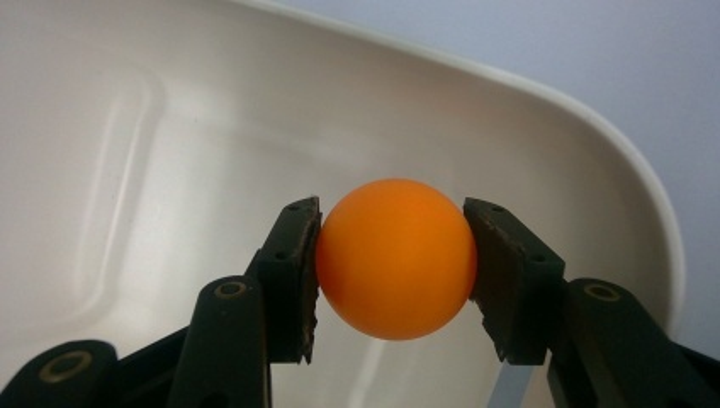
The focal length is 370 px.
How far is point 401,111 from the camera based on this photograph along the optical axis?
0.690 feet

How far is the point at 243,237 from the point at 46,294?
0.130 metres

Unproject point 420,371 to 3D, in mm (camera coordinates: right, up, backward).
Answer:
(36, -100, -220)

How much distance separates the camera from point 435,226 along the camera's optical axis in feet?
0.275

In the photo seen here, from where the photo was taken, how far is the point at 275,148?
223 millimetres

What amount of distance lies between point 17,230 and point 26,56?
0.096 metres

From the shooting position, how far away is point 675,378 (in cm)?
4.9

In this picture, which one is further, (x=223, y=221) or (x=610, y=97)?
(x=223, y=221)

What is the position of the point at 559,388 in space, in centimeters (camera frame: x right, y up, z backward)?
(3.6, -3.4, -6.7)

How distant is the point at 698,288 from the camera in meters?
0.193

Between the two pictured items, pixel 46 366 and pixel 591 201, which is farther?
pixel 591 201

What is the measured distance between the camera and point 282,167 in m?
0.223

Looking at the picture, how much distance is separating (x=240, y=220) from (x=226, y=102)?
7.2cm

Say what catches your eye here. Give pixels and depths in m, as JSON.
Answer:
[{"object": "orange ball", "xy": [396, 257], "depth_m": 0.079}, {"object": "white bin", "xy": [151, 135], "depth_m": 0.233}]

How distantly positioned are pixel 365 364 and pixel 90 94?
0.231 m

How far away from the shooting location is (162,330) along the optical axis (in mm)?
244

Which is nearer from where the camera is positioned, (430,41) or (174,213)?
(430,41)

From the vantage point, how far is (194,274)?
237 millimetres
